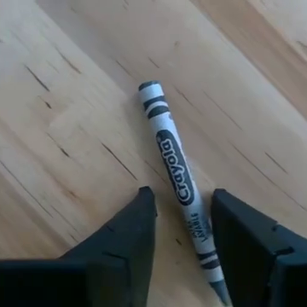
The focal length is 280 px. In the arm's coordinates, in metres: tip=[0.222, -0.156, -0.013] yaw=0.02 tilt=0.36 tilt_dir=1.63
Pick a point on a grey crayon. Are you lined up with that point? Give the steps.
Grey crayon: at (175, 180)
Going straight down, the gripper lands at: (186, 200)
Error right in the image ≈ -0.005 m
Error up in the image ≈ 0.008 m
Image right, in the arm's axes = (cos(yaw), sin(yaw)) = (cos(0.02), sin(0.02)) = (1.000, 0.020)
Image up, in the arm's axes = (-sin(yaw), cos(yaw)) = (-0.020, 1.000)
Move = error right · image right + error up · image up = -0.005 · (1.000, 0.020) + 0.008 · (-0.020, 1.000) = (-0.005, 0.008) m
Goal = tip + move = (0.222, -0.156) + (-0.005, 0.008) = (0.217, -0.148) m
Length of the move = √((-0.005)² + 0.008²) = 0.009 m
Lined up (within 0.02 m)? 0.009 < 0.02, so yes
